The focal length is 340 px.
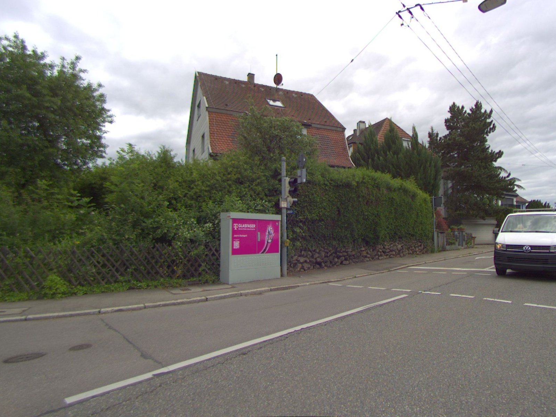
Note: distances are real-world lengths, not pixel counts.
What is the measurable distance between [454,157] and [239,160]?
24.7 m

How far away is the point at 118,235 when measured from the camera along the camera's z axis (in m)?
9.14

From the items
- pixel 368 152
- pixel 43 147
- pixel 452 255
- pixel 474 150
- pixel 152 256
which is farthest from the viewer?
pixel 474 150

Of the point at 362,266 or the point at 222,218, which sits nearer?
the point at 222,218

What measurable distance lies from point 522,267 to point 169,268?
36.2 ft

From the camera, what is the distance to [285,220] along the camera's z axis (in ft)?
38.2

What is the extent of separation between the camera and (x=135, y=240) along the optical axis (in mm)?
9330

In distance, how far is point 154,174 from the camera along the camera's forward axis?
1193 centimetres

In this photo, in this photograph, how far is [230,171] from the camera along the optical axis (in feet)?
37.1

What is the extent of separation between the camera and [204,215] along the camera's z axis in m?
10.6

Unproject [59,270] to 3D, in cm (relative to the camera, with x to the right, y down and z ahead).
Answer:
(-502, 137, 823)

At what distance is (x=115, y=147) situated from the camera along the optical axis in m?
10.3

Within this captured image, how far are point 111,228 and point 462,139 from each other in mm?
28310

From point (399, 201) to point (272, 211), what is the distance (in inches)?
326

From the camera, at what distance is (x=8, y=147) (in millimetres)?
11168

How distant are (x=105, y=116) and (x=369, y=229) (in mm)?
11178

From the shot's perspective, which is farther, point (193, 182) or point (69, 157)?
point (69, 157)

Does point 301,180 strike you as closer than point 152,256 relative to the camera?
No

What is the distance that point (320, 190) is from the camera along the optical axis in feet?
41.2

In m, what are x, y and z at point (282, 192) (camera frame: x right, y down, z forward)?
(0.15, -0.50, 11.13)

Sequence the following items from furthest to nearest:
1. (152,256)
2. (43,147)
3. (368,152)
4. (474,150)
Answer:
1. (474,150)
2. (368,152)
3. (43,147)
4. (152,256)

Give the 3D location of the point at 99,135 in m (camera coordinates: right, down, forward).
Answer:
(-6.32, -2.52, 12.66)

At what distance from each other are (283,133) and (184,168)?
3.70 meters
